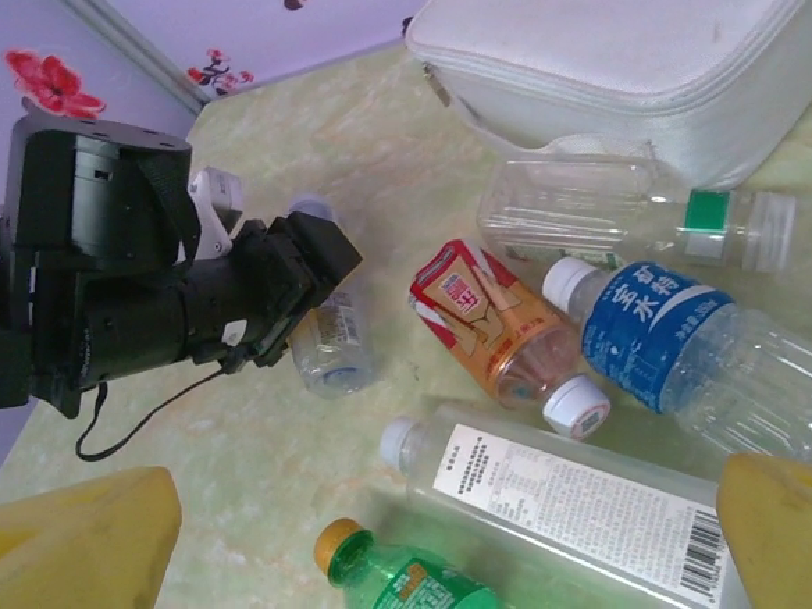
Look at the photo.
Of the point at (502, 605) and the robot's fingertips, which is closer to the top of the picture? The robot's fingertips.
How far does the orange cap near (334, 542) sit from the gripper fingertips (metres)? 0.227 m.
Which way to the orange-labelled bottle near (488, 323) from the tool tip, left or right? Right.
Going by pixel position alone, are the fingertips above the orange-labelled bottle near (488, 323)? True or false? False.
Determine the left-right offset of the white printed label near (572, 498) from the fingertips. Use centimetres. Right by 5.5 cm.
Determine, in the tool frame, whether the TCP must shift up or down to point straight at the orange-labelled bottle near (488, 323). Down.
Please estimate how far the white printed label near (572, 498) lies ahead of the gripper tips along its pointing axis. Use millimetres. 96 mm.
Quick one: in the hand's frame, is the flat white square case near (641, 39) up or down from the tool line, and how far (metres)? Up by 0.067 m.
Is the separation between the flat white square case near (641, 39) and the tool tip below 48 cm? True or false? True.
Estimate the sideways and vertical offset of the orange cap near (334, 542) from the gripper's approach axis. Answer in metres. Left by 0.056 m, down by 0.176 m.
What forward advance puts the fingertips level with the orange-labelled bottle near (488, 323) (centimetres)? 18.2 cm.
